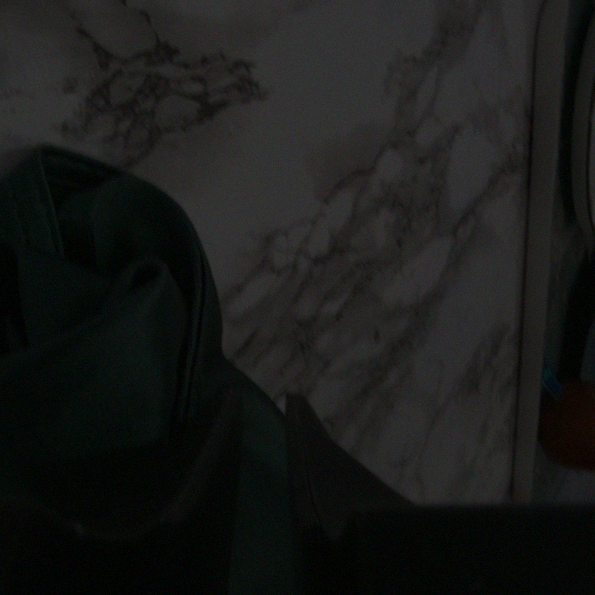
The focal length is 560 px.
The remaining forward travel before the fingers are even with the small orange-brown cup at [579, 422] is 16.2 cm.
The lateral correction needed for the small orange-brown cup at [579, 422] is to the right.
